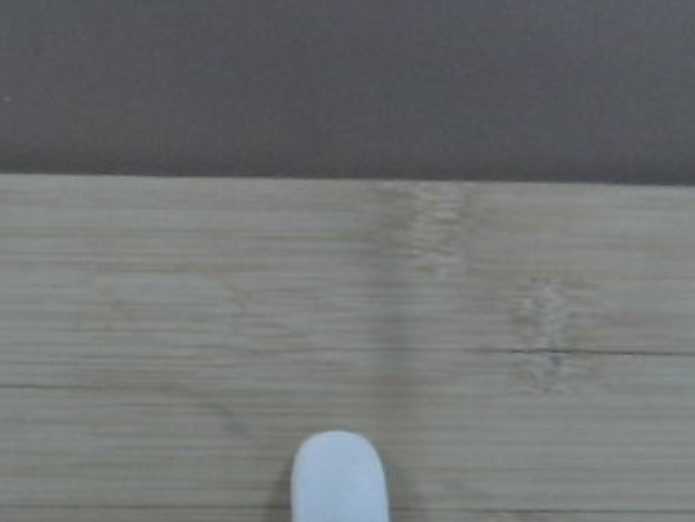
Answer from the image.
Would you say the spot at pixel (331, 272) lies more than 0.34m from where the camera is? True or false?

false

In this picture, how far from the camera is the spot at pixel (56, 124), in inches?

7.2in

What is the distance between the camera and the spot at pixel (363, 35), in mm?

191mm

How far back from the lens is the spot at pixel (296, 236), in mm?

168mm

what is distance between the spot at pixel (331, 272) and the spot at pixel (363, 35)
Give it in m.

0.056m

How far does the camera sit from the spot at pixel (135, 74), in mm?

186mm

